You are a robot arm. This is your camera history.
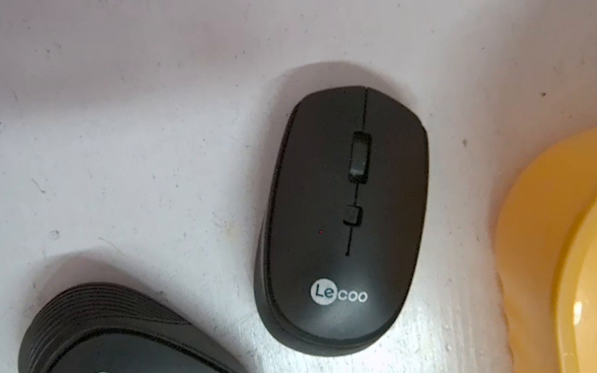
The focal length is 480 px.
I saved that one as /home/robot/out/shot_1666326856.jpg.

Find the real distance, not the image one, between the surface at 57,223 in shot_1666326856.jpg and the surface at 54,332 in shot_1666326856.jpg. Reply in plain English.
The surface at 57,223 in shot_1666326856.jpg and the surface at 54,332 in shot_1666326856.jpg are 3.9 centimetres apart.

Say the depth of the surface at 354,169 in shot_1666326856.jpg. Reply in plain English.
The camera sees the surface at 354,169 in shot_1666326856.jpg at a depth of 16.9 centimetres.

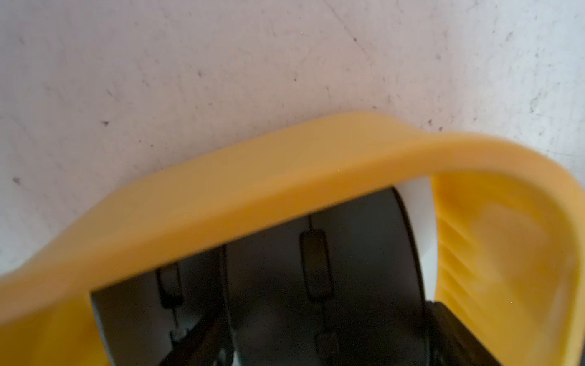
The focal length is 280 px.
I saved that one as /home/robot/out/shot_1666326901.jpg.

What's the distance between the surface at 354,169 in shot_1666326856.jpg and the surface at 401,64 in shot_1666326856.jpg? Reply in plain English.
Going straight from the surface at 354,169 in shot_1666326856.jpg to the surface at 401,64 in shot_1666326856.jpg covers 4.6 centimetres.

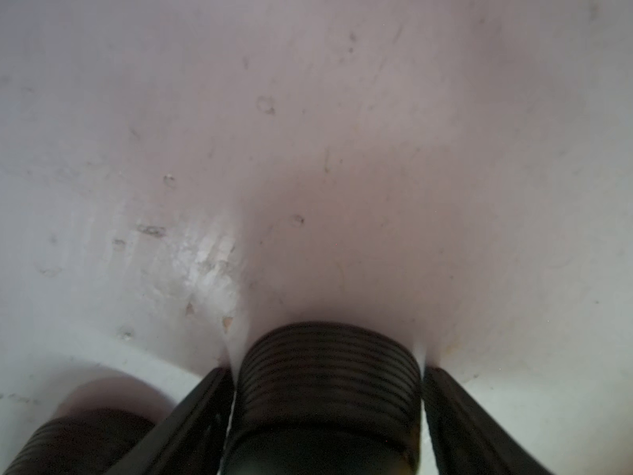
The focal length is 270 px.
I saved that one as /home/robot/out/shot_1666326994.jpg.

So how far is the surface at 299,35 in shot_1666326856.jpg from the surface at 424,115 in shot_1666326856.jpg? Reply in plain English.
The surface at 299,35 in shot_1666326856.jpg and the surface at 424,115 in shot_1666326856.jpg sit about 5.7 centimetres from each other.

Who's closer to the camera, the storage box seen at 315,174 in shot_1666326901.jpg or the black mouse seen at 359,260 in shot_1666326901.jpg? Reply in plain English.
Of the storage box seen at 315,174 in shot_1666326901.jpg and the black mouse seen at 359,260 in shot_1666326901.jpg, nearest the camera position is the storage box.

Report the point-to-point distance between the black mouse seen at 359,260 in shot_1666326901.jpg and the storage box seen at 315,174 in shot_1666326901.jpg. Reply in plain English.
The direct distance between the black mouse seen at 359,260 in shot_1666326901.jpg and the storage box seen at 315,174 in shot_1666326901.jpg works out to 4.1 centimetres.

